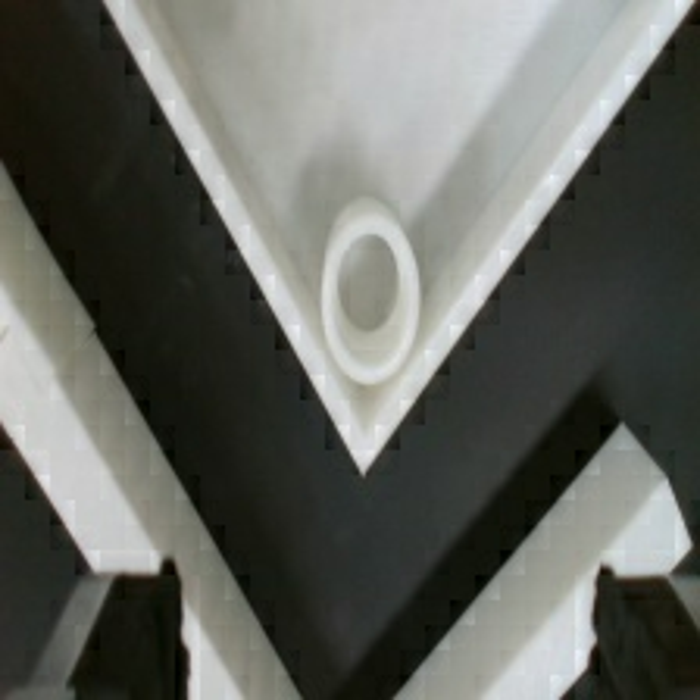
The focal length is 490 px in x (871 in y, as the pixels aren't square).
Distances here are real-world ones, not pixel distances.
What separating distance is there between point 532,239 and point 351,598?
0.114m

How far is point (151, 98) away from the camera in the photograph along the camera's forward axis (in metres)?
0.179

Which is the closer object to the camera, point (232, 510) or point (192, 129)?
point (192, 129)

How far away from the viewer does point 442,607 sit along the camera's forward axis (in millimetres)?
220

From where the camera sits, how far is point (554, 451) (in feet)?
0.686

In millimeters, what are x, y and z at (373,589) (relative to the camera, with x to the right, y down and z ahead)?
(8, 60, 217)

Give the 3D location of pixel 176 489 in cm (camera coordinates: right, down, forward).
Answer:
(-7.2, 3.3, 19.9)

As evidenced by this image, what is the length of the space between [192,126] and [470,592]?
6.17 inches

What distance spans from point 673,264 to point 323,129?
142 mm

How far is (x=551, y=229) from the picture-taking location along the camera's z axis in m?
0.193

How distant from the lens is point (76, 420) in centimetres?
16.9

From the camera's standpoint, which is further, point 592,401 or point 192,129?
point 592,401

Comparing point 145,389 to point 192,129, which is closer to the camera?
point 192,129

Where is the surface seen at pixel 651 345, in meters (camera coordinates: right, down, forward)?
(0.122, 0.000, 0.203)

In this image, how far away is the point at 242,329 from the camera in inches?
7.67

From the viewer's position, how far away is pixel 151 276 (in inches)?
7.48

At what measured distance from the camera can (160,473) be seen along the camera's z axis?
0.194 metres

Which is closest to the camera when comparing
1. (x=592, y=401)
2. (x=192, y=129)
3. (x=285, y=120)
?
(x=192, y=129)

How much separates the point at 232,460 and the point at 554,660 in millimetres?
135

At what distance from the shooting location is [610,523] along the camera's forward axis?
190 millimetres

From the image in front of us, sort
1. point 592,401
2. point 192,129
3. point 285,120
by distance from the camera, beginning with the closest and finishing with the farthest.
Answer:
1. point 192,129
2. point 285,120
3. point 592,401

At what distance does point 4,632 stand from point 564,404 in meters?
0.245

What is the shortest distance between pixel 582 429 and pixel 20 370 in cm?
21.2
